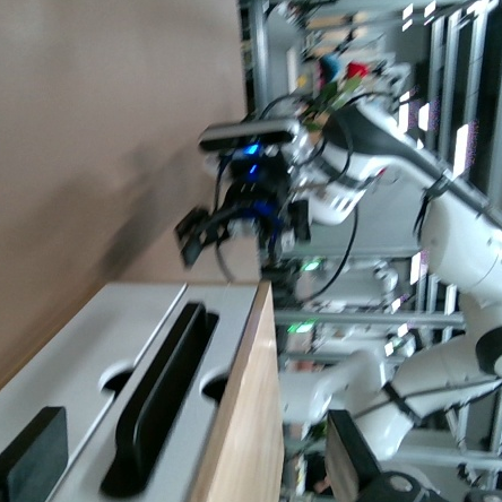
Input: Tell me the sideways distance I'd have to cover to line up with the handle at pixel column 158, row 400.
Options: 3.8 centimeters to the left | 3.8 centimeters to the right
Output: 3.8 centimeters to the left
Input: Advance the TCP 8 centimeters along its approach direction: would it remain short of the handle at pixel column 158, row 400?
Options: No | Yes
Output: Yes
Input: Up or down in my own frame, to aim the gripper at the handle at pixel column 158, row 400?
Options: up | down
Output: down
